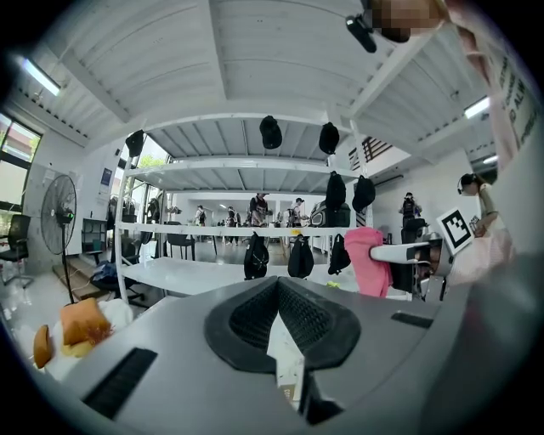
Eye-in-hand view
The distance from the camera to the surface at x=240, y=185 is 1227 mm.
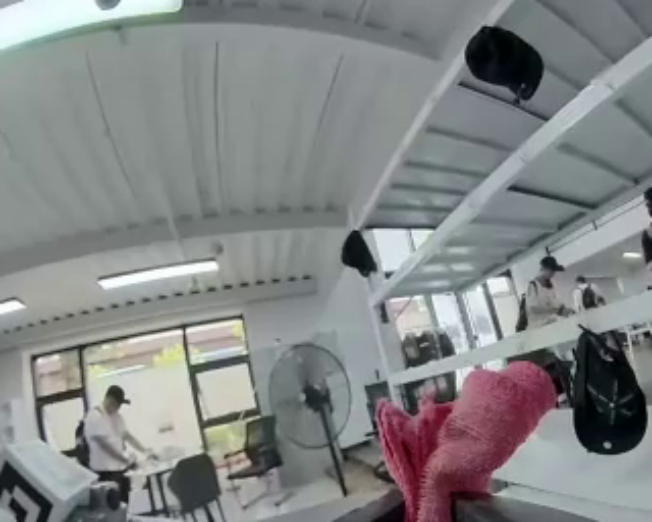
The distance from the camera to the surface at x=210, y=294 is 4581 mm.
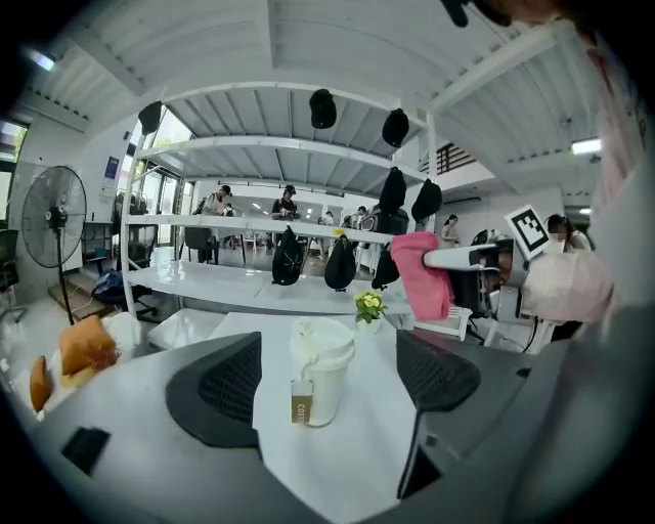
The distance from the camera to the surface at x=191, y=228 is 1657 mm.
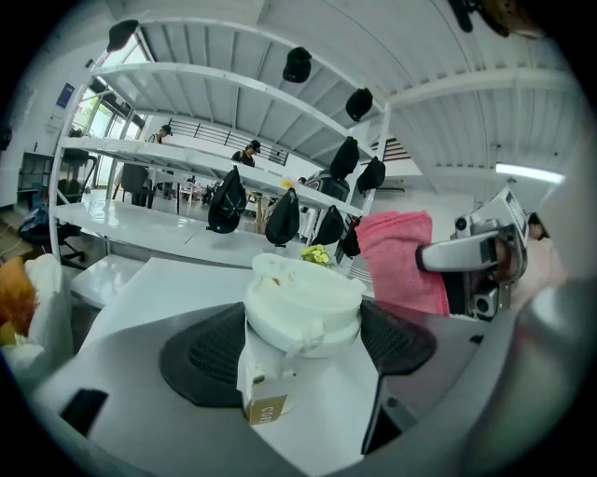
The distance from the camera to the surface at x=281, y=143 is 1064 mm.
